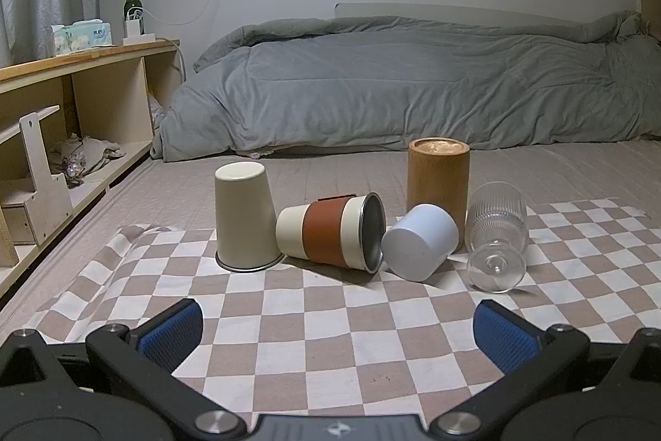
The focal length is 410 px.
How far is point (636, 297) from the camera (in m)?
0.340
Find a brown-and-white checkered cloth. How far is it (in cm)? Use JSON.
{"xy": [339, 333], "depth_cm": 34.4}
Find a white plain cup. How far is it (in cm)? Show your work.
Pixel: (419, 242)
Edge pixels: (391, 270), (448, 213)
Span in pixels = sqrt((448 - 391)^2 + (270 - 213)^2) = 81 px
True span: about 8.3 cm
Distance = focal length * true span / span in pixels = 410 * 8.3 / 81 = 42.0 cm
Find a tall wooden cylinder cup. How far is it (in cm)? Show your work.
Pixel: (438, 184)
Edge pixels: (407, 191), (467, 192)
Span in pixels = sqrt((467 - 407)^2 + (192 - 191)^2) = 60 px
True span: about 6.7 cm
Distance = focal length * true span / span in pixels = 410 * 6.7 / 60 = 45.8 cm
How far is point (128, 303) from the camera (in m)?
0.377
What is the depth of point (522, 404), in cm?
6.4
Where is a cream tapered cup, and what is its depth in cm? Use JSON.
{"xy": [244, 216], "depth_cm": 42.8}
